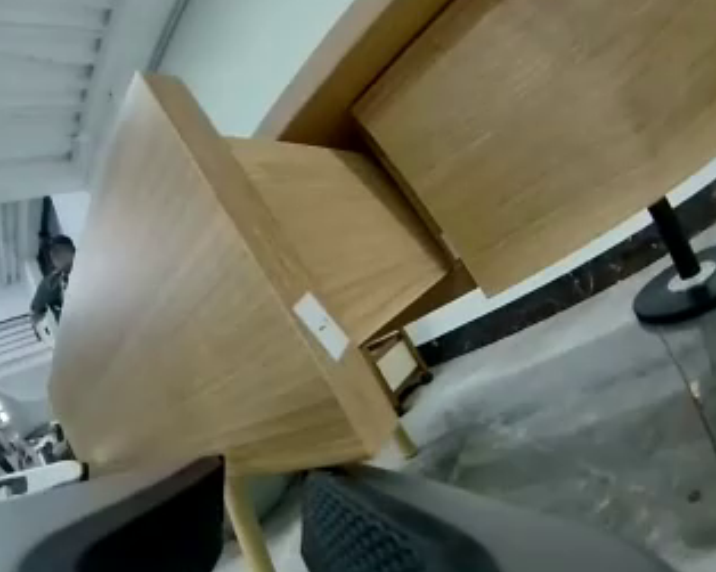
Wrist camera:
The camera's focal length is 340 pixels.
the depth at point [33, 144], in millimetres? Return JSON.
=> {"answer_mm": 2028}
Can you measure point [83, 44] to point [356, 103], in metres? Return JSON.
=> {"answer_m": 3.044}
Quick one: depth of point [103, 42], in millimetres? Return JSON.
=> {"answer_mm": 1702}
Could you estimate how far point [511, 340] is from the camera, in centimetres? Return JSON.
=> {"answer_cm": 103.8}
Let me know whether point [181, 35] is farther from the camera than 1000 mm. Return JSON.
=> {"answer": true}
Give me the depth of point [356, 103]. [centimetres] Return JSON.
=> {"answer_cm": 15.6}
